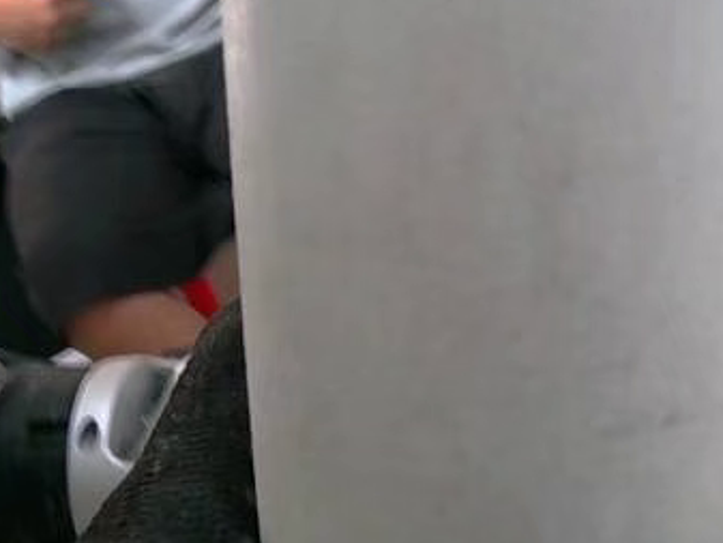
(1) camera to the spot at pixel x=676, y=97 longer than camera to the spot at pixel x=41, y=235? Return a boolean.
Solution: false
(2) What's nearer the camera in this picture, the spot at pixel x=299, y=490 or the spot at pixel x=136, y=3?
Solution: spot at pixel x=299, y=490
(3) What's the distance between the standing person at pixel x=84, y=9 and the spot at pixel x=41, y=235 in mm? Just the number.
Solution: 253
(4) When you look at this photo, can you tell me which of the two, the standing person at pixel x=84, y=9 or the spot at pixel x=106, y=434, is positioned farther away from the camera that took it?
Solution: standing person at pixel x=84, y=9
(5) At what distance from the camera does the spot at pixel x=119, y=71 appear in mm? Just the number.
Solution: 1005
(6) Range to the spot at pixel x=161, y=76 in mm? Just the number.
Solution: 1005
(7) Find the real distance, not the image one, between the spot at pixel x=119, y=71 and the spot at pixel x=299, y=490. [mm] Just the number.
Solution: 1014
